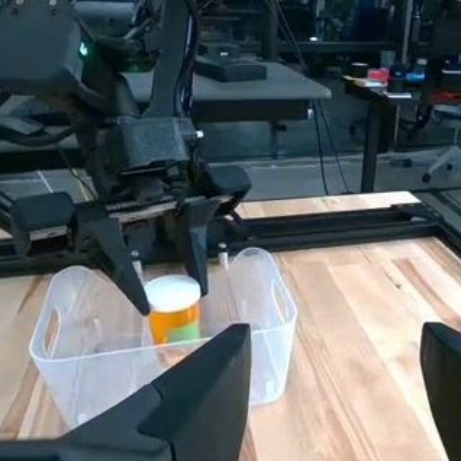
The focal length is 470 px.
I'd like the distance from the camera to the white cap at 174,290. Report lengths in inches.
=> approximately 14.4 inches
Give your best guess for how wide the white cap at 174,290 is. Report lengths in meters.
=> approximately 0.040 meters
